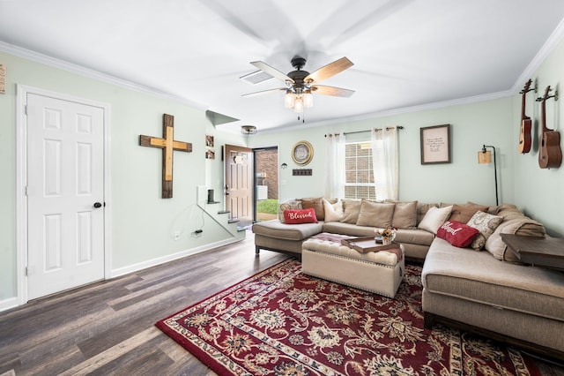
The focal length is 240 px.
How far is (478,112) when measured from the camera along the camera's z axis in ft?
12.4

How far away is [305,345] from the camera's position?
5.81ft

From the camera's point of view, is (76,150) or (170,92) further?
(170,92)

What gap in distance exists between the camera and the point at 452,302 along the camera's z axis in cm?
186

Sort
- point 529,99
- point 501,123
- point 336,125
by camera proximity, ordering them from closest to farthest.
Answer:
point 529,99 < point 501,123 < point 336,125

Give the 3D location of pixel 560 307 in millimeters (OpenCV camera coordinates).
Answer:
(1766, 756, 1521)

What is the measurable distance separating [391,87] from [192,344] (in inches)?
147

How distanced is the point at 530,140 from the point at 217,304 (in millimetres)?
3947

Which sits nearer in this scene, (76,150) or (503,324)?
(503,324)

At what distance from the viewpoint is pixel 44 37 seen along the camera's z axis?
7.23ft

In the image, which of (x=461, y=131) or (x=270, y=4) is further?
(x=461, y=131)

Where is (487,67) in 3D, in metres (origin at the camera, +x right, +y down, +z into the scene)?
(2.40, -1.40, 2.80)

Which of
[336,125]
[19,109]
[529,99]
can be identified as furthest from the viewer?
[336,125]

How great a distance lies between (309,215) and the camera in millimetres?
4195

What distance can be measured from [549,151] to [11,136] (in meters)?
5.21

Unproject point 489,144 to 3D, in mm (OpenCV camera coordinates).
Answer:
(3190, -670, 3693)

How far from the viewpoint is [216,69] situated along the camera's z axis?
2.80 meters

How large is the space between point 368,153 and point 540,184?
247cm

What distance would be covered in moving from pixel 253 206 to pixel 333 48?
4.83m

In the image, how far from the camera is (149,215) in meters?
3.48

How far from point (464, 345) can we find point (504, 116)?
3.50 m

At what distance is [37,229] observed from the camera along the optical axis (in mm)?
2535

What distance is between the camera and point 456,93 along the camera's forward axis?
3600 millimetres
